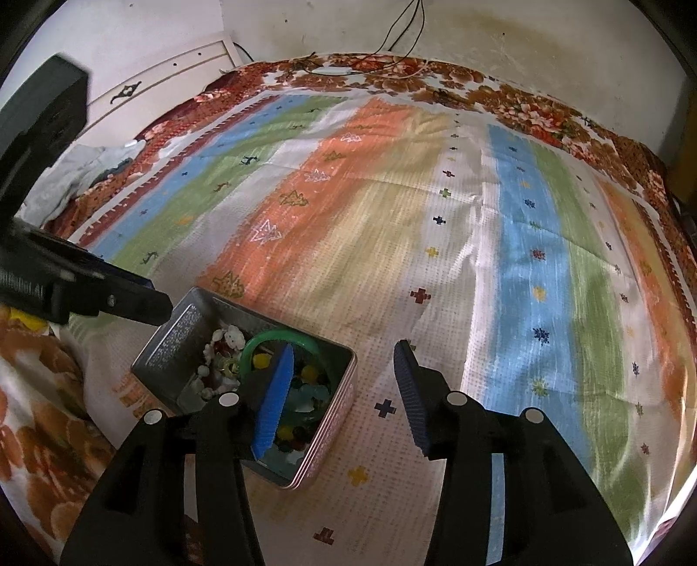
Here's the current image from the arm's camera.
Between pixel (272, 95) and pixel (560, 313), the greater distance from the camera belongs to pixel (272, 95).
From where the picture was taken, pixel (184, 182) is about 40.2 cm away.
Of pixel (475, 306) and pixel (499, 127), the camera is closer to pixel (475, 306).
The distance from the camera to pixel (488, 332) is 22.6 cm.
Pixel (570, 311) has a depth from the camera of 23.5 cm.
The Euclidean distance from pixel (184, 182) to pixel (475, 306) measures 50.2 cm.
